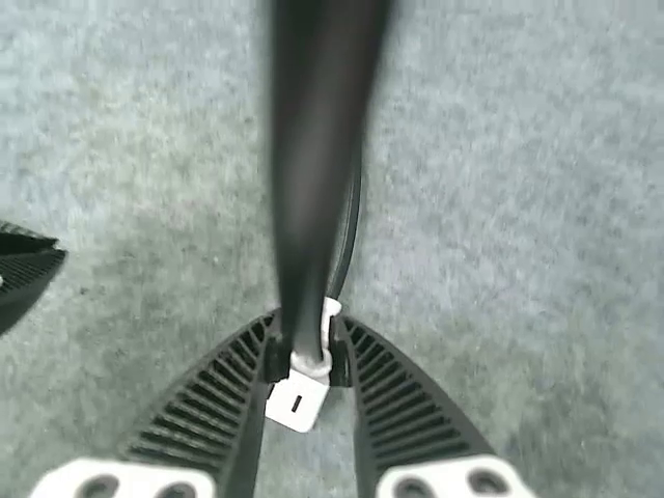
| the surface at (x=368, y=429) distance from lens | 0.09 m. |
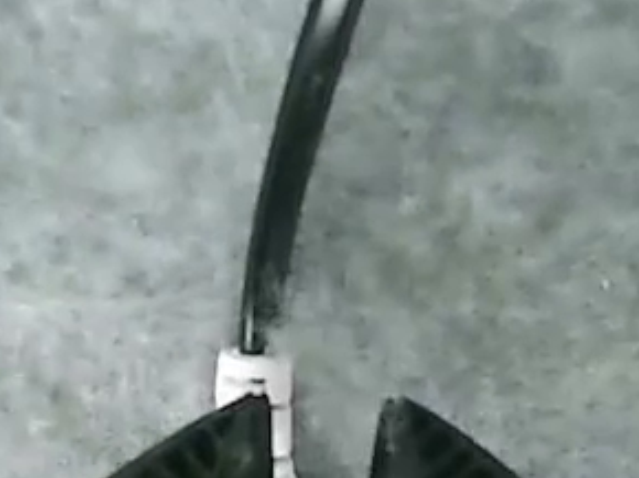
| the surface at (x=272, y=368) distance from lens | 0.13 m. |
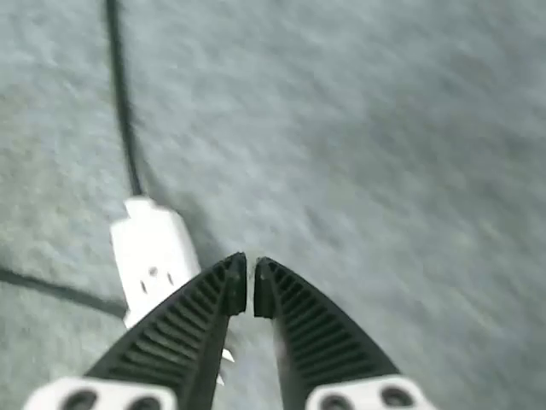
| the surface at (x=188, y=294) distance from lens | 0.11 m. |
